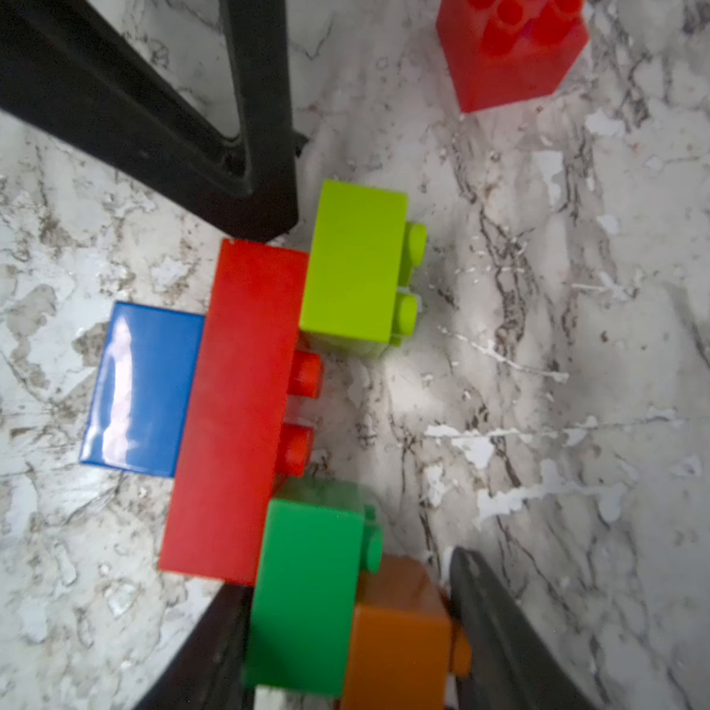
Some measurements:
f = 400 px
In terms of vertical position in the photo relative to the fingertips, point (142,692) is further down.
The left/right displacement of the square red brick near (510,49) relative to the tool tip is 1.7 inches right.
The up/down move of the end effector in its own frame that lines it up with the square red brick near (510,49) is 4.3 inches up.
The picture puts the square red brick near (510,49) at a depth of 4.2 inches.
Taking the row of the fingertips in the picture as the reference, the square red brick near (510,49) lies above it.
